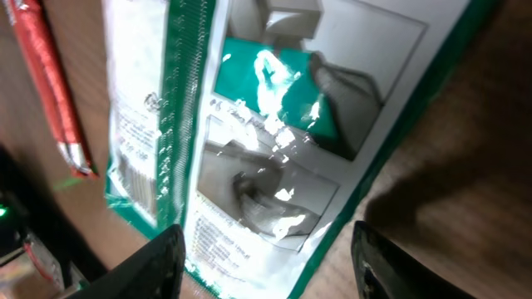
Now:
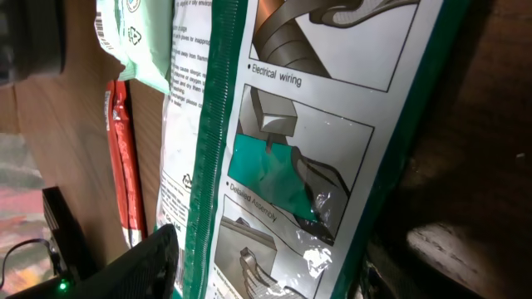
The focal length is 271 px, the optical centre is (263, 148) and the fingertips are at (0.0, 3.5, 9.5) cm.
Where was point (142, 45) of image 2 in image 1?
out of view
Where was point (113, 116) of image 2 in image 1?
[18, 5]
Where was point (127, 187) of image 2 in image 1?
[55, 96]
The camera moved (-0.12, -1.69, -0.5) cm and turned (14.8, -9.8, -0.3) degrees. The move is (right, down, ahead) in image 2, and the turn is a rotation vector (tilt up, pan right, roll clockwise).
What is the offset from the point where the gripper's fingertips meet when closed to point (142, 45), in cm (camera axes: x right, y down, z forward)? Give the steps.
In image 1: out of view, so can't triangulate
Depth: about 13.8 cm
Right of the camera = (x - centre x) * depth / focal length = (142 - 263) * 13.8 / 271 = -6.2 cm
Down from the camera = (y - centre y) * depth / focal length = (45 - 148) * 13.8 / 271 = -5.2 cm
From the fingertips = (right, down, depth) - fingertips = (-6.2, -5.2, 13.8) - (0.0, 3.5, 9.5) = (-6.2, -8.7, 4.3) cm
If I closed now, would that point be between the fingertips? no
